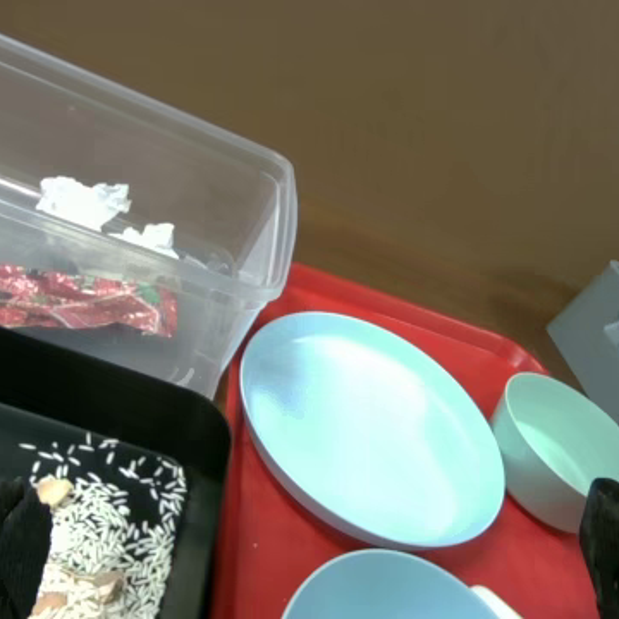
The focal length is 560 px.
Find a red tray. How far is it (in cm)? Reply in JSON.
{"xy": [523, 559], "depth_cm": 33.7}
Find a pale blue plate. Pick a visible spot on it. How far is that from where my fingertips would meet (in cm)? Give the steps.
Where the fingertips would meet: pixel (309, 508), depth ≈ 9.5 cm
Pale blue plate: pixel (373, 439), depth ≈ 36.2 cm
Forward = object depth - fingertip depth = 36.2 - 9.5 = 26.7 cm
Right of the fingertips ≈ 3.9 cm
Down from the fingertips ≈ 4.9 cm
Distance = √(forward² + right² + down²) = √(26.7² + 3.9² + 4.9²) = 27.4 cm
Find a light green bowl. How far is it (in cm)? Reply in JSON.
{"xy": [564, 446], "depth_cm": 43.2}
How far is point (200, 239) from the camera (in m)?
0.43
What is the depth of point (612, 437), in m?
0.42
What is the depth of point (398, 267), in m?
0.60
